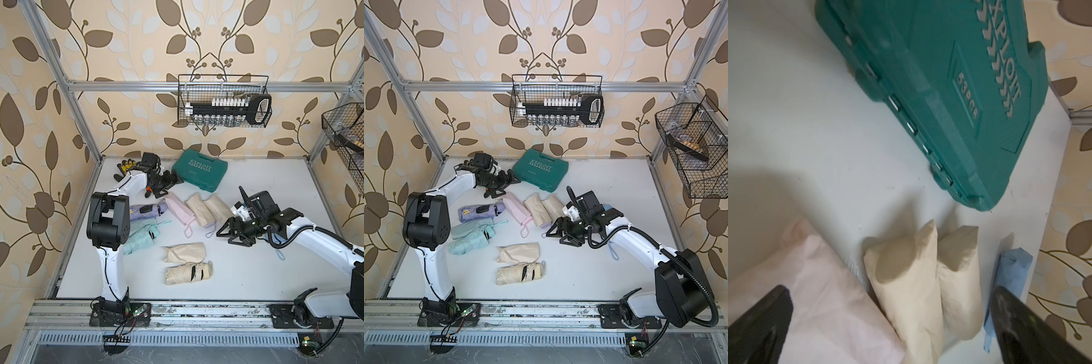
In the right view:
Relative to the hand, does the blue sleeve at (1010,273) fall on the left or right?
Right.
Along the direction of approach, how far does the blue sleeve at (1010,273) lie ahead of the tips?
20.9cm.
